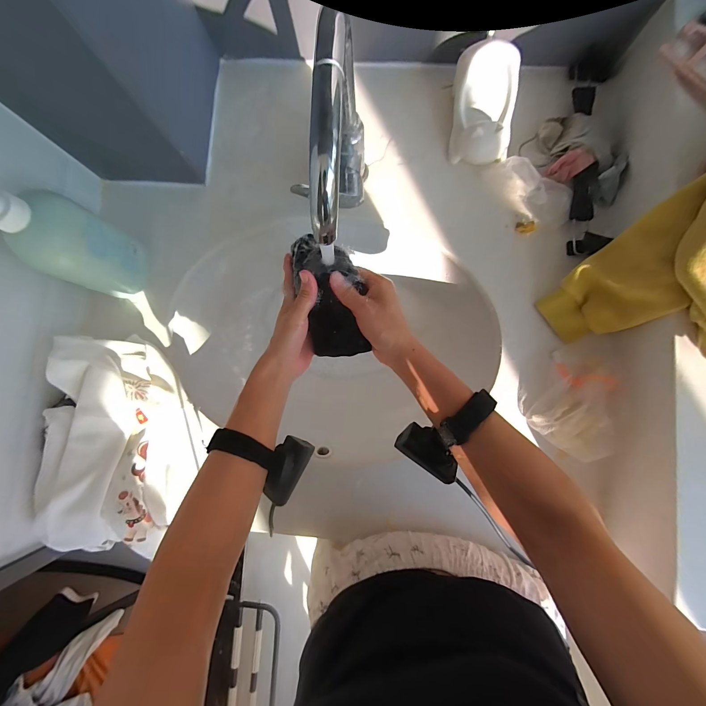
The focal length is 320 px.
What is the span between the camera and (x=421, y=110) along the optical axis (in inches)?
19.09

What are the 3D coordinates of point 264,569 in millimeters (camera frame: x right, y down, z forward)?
(-338, 825, 1212)

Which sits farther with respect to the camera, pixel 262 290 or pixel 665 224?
pixel 262 290

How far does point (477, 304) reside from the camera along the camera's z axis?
18.78 inches

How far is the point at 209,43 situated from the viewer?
476 millimetres

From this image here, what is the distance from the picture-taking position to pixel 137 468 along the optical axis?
1.376 feet

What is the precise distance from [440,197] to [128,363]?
504mm

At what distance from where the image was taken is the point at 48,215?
33.3 cm

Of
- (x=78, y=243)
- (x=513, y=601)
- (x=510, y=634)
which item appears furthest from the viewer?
(x=78, y=243)

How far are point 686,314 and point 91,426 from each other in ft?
2.344

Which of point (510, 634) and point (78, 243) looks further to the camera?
point (78, 243)

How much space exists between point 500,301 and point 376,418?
371 millimetres

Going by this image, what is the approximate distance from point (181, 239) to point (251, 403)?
31.1 centimetres

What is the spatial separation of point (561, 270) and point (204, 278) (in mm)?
534

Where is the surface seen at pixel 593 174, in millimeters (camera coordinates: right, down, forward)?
(330, -245, 437)

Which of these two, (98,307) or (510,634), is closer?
(510,634)

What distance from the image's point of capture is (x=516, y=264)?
1.511ft

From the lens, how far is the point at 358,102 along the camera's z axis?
0.484 meters

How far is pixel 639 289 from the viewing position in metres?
0.370

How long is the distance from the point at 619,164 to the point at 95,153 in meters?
0.744

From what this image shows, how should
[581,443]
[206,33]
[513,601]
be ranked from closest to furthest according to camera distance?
[513,601] → [581,443] → [206,33]

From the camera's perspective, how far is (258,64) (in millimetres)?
493

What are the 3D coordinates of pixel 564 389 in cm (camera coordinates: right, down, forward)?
(27.6, 4.8, 41.5)
